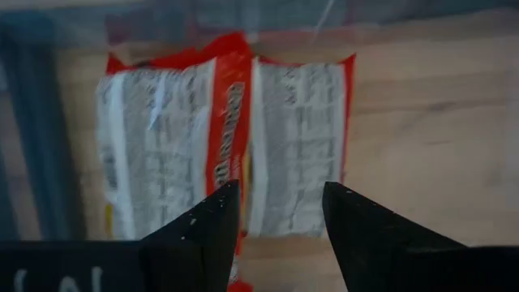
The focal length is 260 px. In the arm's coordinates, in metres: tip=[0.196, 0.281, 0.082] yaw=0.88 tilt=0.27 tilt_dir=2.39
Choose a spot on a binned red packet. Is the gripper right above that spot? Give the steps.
Binned red packet: pixel (227, 142)
Where the gripper would land: (276, 172)
Error right in the image ≈ -0.029 m
Error up in the image ≈ 0.019 m
Image right, in the arm's axes = (cos(yaw), sin(yaw)) = (cos(0.88), sin(0.88)) = (0.637, 0.771)
Image up, in the arm's axes = (-sin(yaw), cos(yaw)) = (-0.771, 0.637)
Move = error right × image right + error up × image up = -0.029 × (0.637, 0.771) + 0.019 × (-0.771, 0.637) = (-0.033, -0.010) m
New position = tip + move = (0.196, 0.281) + (-0.033, -0.010) = (0.163, 0.271) m
Distance to move = √((-0.033)² + (-0.010)²) = 0.034 m
Lined up (within 0.02 m)? 0.034 ≥ 0.02, so no
